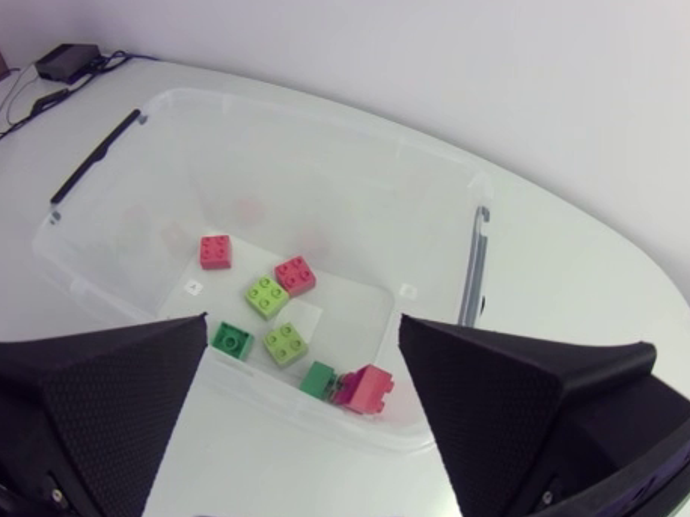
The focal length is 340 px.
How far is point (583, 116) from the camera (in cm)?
33.5
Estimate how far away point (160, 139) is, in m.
0.28
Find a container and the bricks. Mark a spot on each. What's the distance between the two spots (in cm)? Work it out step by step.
Container: at (291, 118), depth: about 24.5 cm
Bricks: at (267, 294), depth: about 33.2 cm
Gap across the image: about 14.8 cm
Depth gap = 33.2 - 24.5 = 8.7 cm
Straight-line distance = sqrt(gap across the image^2 + depth gap^2) = sqrt(14.8^2 + 8.7^2) = 17.2 cm
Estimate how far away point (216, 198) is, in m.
0.34
